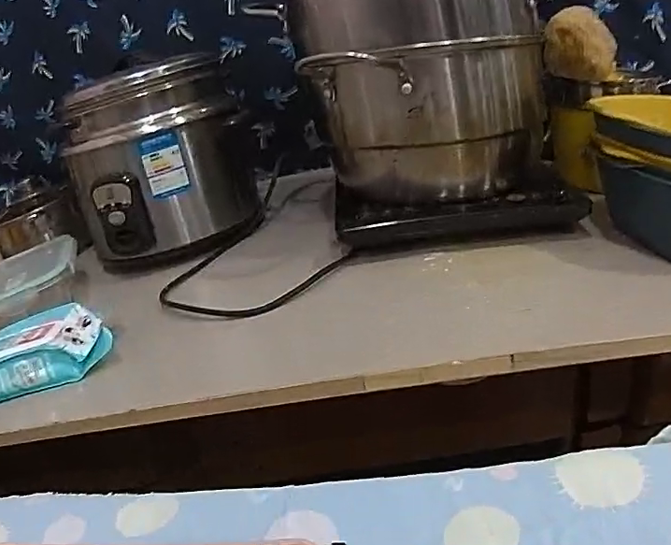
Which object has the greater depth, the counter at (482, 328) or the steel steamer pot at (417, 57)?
steel steamer pot
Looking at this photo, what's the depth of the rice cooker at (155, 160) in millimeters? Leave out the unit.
672
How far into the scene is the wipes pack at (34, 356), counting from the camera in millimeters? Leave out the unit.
501
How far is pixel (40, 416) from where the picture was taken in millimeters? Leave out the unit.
466
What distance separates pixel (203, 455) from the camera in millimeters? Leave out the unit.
517
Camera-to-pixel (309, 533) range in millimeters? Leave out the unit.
320
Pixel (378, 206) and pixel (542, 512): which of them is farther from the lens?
pixel (378, 206)
